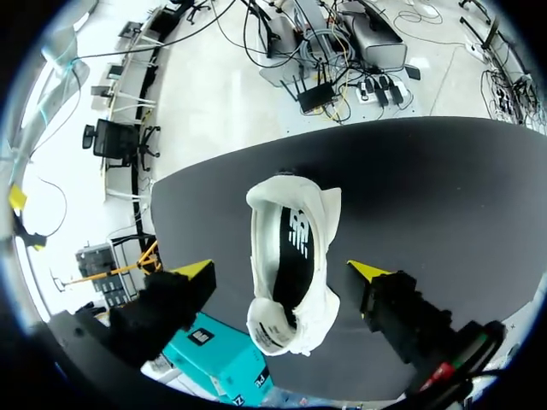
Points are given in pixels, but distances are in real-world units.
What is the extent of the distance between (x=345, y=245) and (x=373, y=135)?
0.154 metres

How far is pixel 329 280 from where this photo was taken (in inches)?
9.69

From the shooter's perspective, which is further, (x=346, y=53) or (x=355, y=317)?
(x=346, y=53)

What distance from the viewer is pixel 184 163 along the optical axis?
1633 mm

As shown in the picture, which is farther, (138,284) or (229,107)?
(138,284)

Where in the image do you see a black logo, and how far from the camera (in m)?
(270, 334), 0.140 m

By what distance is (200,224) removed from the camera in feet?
1.224

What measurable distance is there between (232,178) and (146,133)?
2.689m

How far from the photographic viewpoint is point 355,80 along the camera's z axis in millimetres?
720

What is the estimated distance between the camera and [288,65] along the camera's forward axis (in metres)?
0.702

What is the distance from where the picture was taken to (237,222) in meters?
0.319

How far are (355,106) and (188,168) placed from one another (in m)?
0.813

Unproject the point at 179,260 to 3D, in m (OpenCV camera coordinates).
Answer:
(-0.285, 0.171, 0.446)

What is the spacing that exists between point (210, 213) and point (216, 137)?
1.228 m

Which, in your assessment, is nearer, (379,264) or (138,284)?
(379,264)

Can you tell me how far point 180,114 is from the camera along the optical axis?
1650 millimetres

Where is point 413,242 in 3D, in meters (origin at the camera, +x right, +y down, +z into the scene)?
(0.181, 0.055, 0.185)

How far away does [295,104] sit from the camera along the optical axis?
36.05 inches
